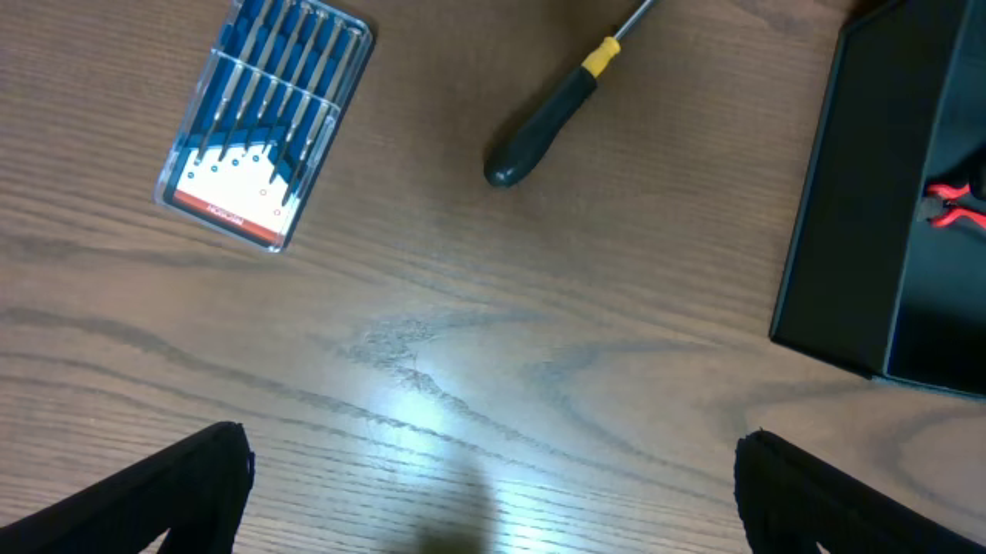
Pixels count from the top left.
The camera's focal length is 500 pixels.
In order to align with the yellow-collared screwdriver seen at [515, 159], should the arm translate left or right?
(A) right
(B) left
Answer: A
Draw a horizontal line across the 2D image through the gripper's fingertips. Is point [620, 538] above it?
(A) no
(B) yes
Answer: A
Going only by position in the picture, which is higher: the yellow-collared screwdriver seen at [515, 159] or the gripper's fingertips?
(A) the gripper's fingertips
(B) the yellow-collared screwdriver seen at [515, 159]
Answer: B
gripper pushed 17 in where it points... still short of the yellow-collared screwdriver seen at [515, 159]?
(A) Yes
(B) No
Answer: B
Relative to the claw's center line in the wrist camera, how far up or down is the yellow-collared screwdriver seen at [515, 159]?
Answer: up 0.5 in
